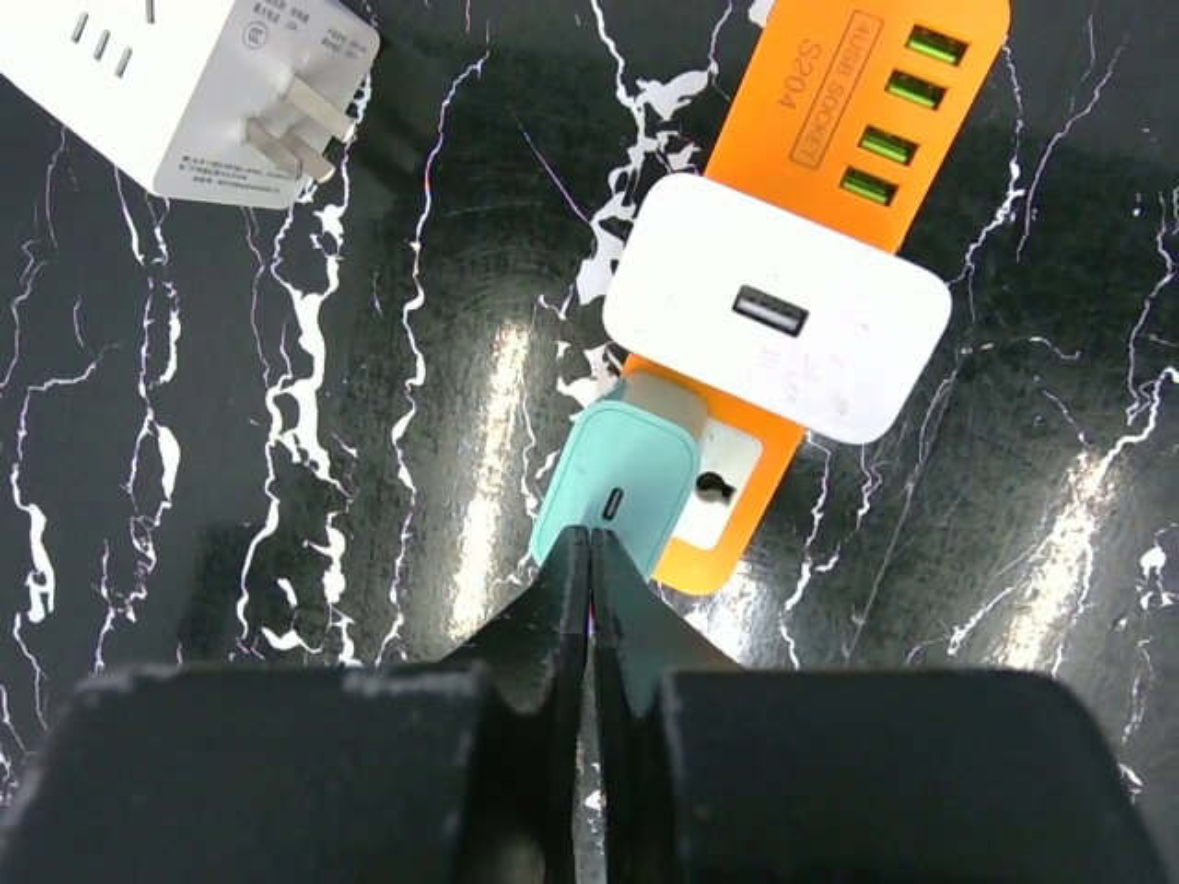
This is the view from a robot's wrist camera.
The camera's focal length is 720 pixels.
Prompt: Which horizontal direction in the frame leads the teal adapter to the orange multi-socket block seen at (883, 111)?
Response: right

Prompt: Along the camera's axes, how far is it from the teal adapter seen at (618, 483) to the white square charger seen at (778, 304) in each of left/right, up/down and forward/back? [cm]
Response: 2.6 cm to the right, 3.1 cm up and 2.6 cm back

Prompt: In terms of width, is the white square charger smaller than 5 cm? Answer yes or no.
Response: yes

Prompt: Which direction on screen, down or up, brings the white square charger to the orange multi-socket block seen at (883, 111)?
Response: up

